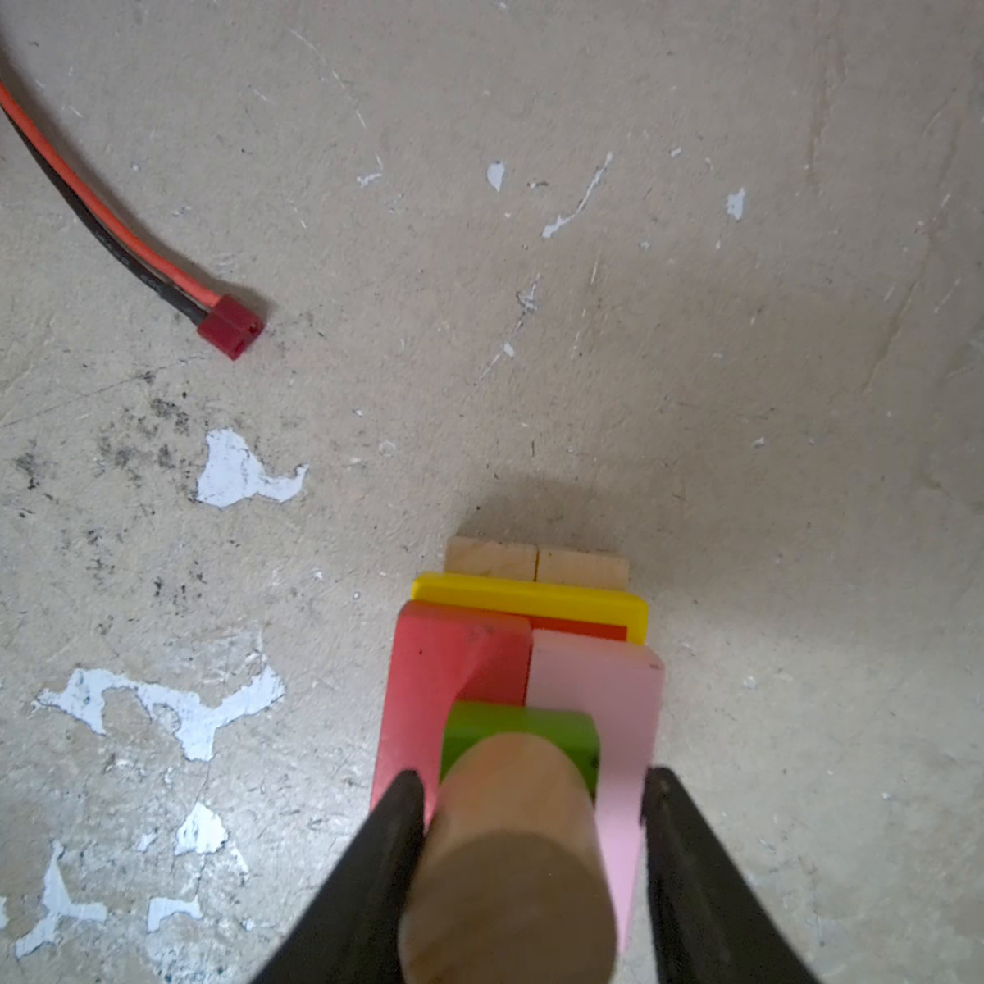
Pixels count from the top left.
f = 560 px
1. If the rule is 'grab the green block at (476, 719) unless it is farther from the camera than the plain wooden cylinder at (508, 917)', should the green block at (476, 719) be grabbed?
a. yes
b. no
b.
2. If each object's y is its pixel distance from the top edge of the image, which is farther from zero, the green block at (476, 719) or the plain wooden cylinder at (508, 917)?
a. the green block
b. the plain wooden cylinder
b.
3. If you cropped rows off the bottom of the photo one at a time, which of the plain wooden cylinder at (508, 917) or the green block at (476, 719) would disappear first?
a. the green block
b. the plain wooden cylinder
b.
